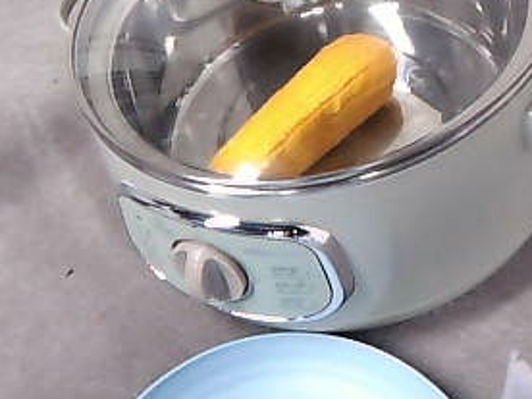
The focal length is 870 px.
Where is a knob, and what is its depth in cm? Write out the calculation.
Pixel: (212, 276)
Edge pixels: (172, 255), (245, 292)
Span in the image = √((245 − 172)² + (292 − 255)²) = 82 px
Actual span ≈ 3.8 cm
Distance from the camera = focal length × actual span / span in the image = 870 × 3.8 / 82 = 40.3 cm
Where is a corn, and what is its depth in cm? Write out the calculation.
Pixel: (342, 87)
Edge pixels: (283, 87), (333, 145)
Span in the image = √((333 − 283)² + (145 − 87)²) = 77 px
Actual span ≈ 4.1 cm
Distance from the camera = focal length × actual span / span in the image = 870 × 4.1 / 77 = 46.3 cm
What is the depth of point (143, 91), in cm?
47.0
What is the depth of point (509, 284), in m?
0.456
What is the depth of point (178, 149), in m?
0.485
